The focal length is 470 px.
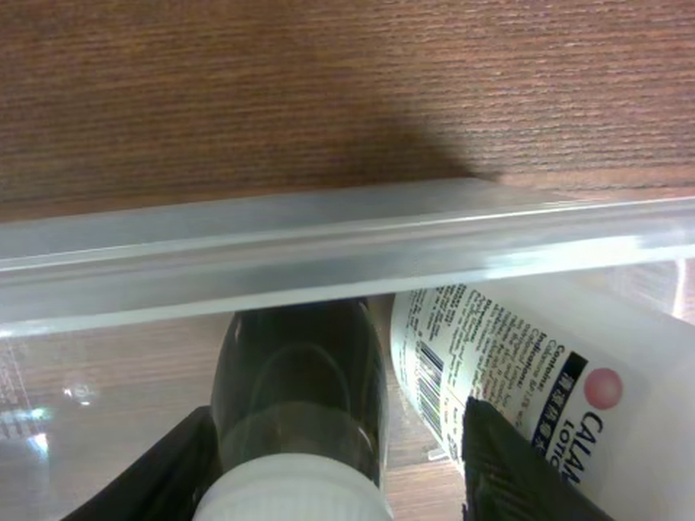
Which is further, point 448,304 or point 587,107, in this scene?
point 587,107

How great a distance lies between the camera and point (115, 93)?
0.131 m

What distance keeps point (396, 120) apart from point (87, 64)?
0.299ft

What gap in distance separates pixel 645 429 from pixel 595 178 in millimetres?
115

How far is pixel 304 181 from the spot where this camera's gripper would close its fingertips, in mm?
79

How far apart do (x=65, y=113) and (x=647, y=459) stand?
0.155 m

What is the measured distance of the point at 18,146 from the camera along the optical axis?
0.431ft

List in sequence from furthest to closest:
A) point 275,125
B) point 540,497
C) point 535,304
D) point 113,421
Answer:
point 113,421
point 275,125
point 535,304
point 540,497

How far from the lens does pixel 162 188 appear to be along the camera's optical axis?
0.141m

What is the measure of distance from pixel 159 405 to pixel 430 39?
150 millimetres

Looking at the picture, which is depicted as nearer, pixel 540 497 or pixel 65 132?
pixel 540 497

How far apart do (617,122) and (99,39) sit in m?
0.161

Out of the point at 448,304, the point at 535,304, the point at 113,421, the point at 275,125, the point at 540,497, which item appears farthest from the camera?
the point at 113,421

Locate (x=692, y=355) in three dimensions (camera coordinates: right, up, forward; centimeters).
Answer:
(5.1, -1.4, 7.2)

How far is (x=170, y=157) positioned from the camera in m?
0.139

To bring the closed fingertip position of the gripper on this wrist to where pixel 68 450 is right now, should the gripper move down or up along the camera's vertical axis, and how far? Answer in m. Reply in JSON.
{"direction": "down", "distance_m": 0.034}

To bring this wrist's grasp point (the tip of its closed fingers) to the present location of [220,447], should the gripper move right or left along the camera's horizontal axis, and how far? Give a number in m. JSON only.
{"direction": "left", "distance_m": 0.018}

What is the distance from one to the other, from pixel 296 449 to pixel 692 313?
0.587ft

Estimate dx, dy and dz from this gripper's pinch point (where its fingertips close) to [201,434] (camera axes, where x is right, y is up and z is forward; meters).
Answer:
(-0.021, 0.003, -0.012)

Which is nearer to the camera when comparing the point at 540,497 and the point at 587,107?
the point at 540,497

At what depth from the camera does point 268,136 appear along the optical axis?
142 millimetres

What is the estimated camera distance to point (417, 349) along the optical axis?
123mm

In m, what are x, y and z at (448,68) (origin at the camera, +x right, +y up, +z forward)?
(0.030, 0.058, 0.144)

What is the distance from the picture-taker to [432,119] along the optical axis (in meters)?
0.148

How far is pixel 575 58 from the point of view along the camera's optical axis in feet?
0.489

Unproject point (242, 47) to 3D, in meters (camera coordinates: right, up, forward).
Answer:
(-0.030, 0.062, 0.134)

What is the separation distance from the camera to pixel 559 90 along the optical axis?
15.1 centimetres
